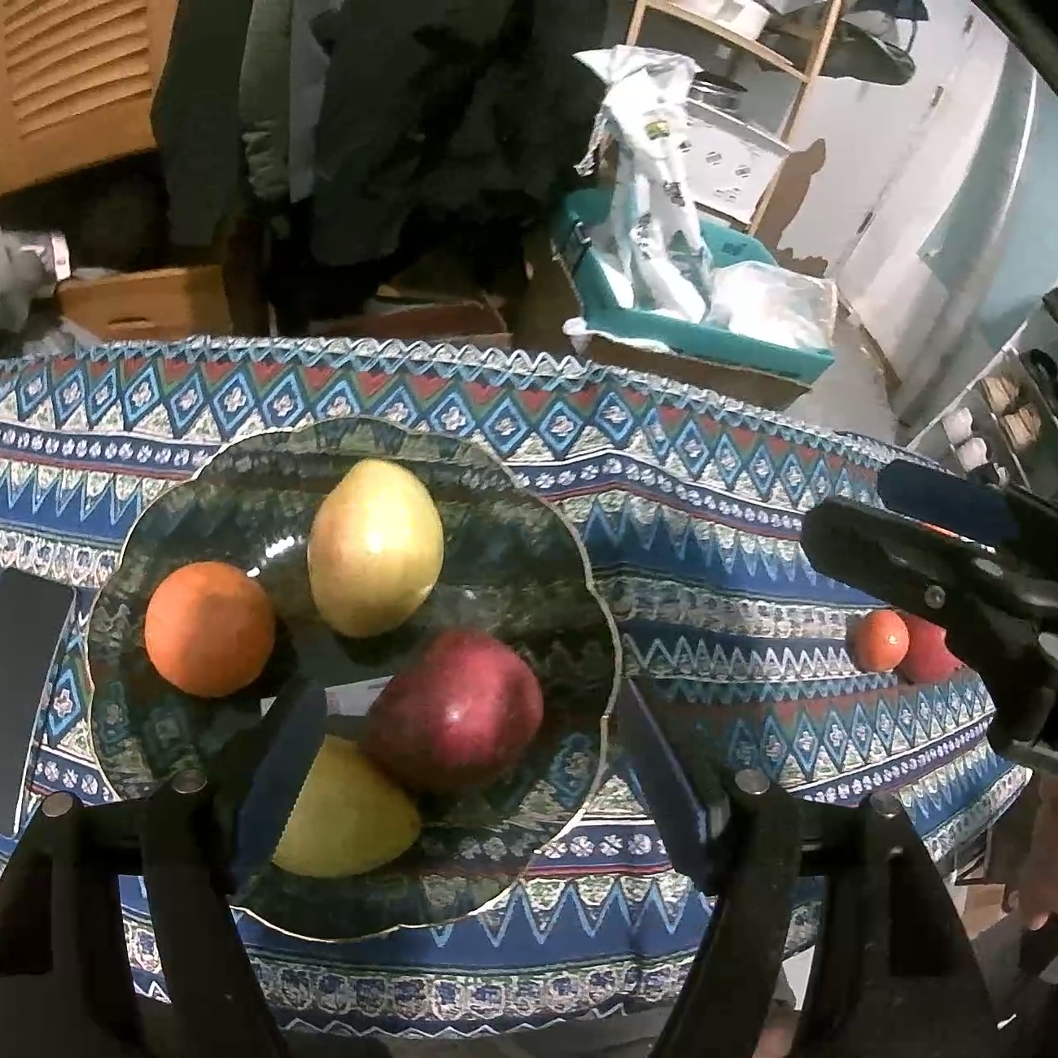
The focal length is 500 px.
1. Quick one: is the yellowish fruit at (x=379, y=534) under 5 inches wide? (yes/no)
Yes.
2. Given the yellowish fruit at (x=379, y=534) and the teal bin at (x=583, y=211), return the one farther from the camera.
teal bin
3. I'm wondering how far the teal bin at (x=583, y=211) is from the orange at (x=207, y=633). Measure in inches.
23.3
